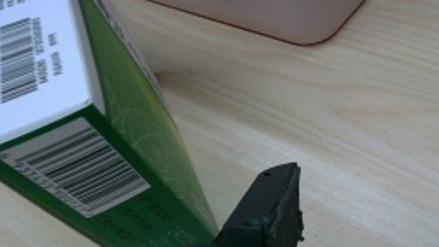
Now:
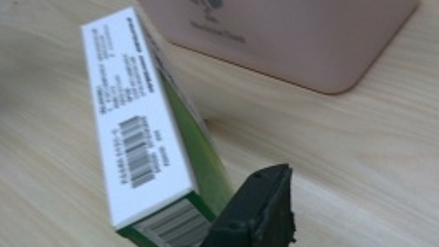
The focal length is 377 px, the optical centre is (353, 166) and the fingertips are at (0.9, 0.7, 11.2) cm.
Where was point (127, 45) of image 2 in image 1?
out of view
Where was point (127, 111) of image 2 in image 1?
[14, 13]
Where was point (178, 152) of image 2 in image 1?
[80, 64]
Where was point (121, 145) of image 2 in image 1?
out of view
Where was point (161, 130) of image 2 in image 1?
[59, 34]
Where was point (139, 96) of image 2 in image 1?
out of view
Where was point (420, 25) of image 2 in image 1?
out of view
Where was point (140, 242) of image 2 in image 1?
[15, 182]
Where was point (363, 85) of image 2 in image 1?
[342, 36]
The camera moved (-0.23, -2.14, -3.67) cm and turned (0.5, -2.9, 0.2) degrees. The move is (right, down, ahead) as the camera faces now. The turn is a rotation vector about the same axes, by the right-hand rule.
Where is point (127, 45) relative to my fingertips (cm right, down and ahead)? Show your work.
Match in image 1: out of view, so can't triangulate
Depth ≈ 18.1 cm
Right of the camera ≈ -11.0 cm
Down from the camera ≈ -5.9 cm
From the fingertips = (right, down, depth) − fingertips = (-11.0, -5.9, 18.1) − (0.9, 0.7, 11.2) = (-11.9, -6.6, 6.9) cm
Between the fingers? no
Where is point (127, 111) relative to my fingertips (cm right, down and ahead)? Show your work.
Match in image 1: (14, 13)
Lens distortion: small
With the camera's turn undone = (14, 13) rotated by (-0.5, 2.9, -0.2) degrees = (48, 24)
Parallax in y = 24 − 111 = -87 px
Pixels from centre = 24 − 166 = -142 px
Depth = (focal length × move down − pixels from centre × move ahead) / parallax = (377 × (-2.14) − (-142) × (-3.67)) / (-87) = (-806.78 − 521.14) / (-87) = -1327.92 / (-87) = 15.3 cm
Right of the camera = (x − centre x) × depth / focal length = (127 − 353) × 15.3 / 377 = -9.2 cm
Down from the camera = (y − centre y) × depth / focal length = (111 − 166) × 15.3 / 377 = -2.2 cm
From the fingertips = (right, down, depth) − fingertips = (-9.2, -2.2, 15.3) − (0.9, 0.7, 11.2) = (-10.1, -2.9, 4.1) cm
Between the fingers? no
